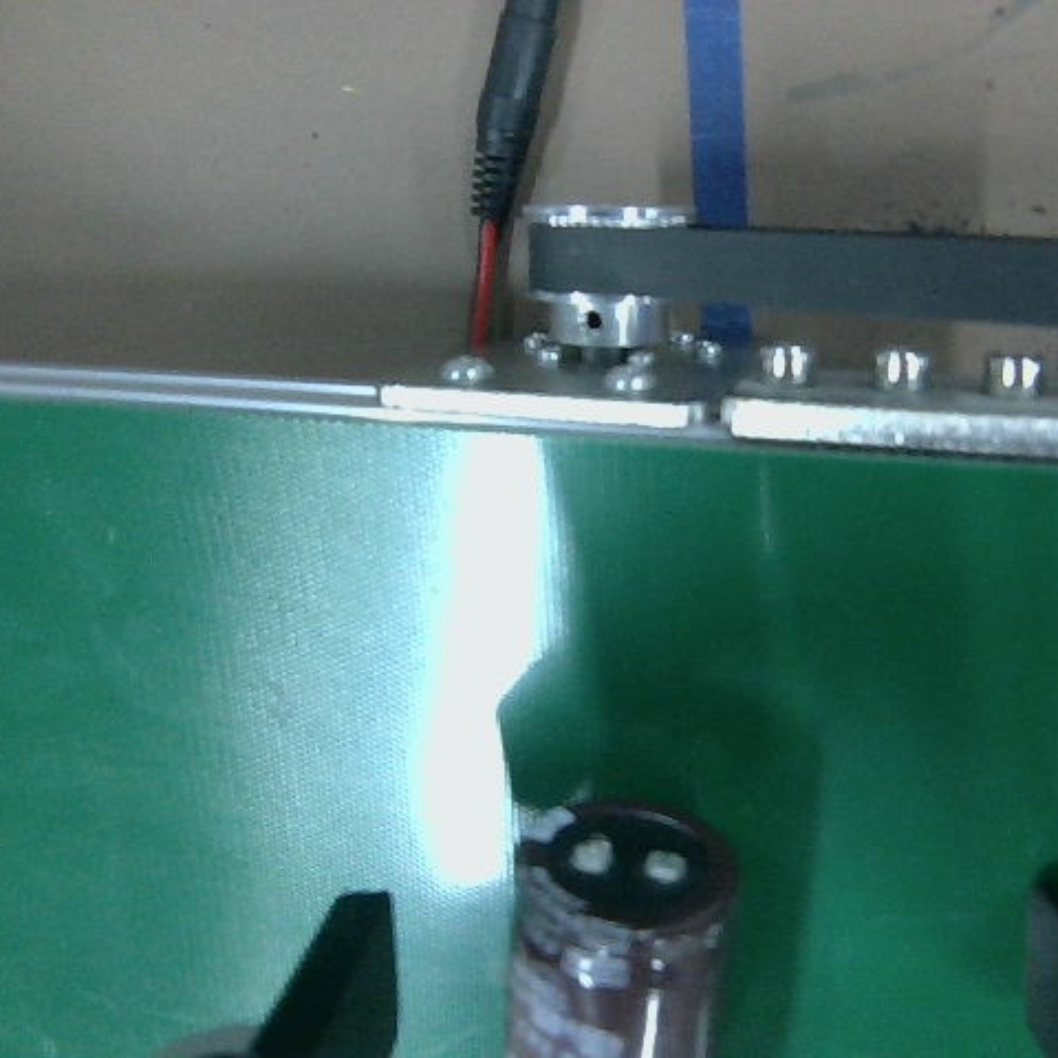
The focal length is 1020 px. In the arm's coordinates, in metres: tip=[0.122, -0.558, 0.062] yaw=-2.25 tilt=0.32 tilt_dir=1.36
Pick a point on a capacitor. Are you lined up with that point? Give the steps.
Capacitor: at (627, 887)
Going straight down, the gripper lands at: (701, 905)
Offset right in the picture ≈ -0.005 m
Offset up in the picture ≈ 0.016 m
Picture right, in the arm's axes = (cos(yaw), sin(yaw)) = (cos(-2.25), sin(-2.25)) = (-0.628, -0.778)
Picture up, in the arm's axes = (-sin(yaw), cos(yaw)) = (0.778, -0.628)
Move = offset right · picture right + offset up · picture up = -0.005 · (-0.628, -0.778) + 0.016 · (0.778, -0.628) = (0.016, -0.006) m
Target = tip + move = (0.122, -0.558) + (0.016, -0.006) = (0.138, -0.564) m
Length of the move = √(0.016² + (-0.006)²) = 0.017 m
Lined up (within 0.02 m)? 0.017 < 0.02, so yes
